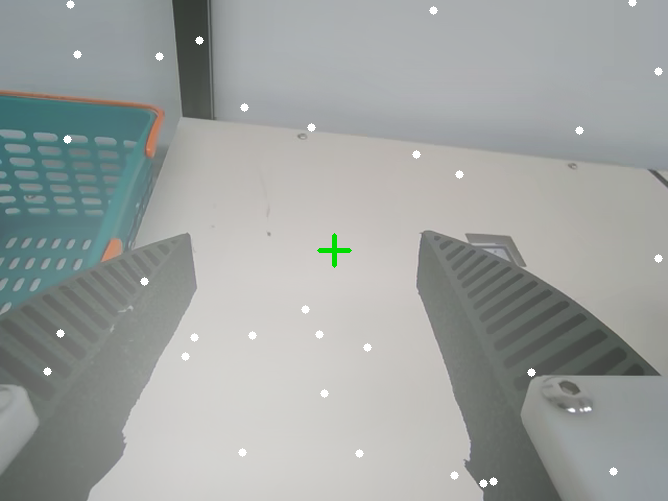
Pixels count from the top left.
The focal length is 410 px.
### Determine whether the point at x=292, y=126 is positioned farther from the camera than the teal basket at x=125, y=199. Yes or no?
yes

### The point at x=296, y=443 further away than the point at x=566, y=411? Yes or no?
yes

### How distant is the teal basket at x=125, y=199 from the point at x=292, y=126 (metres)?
About 0.373 meters.

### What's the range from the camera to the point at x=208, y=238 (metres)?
0.421 meters from the camera.

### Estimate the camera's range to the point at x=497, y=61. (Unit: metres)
It's 0.614 meters away.

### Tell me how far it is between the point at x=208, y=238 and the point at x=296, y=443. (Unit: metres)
About 0.223 meters apart.

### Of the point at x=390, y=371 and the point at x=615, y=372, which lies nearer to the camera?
The closer one is the point at x=615, y=372.

